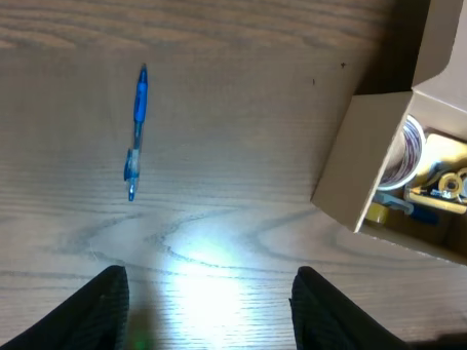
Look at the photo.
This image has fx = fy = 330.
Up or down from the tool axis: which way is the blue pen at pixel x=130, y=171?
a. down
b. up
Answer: a.
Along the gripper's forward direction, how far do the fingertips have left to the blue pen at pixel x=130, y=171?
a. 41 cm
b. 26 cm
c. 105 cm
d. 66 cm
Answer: b.
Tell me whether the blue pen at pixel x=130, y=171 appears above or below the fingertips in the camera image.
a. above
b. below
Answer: a.
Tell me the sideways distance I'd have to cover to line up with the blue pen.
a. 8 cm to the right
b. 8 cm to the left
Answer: b.
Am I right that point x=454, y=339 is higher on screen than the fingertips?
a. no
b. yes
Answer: a.
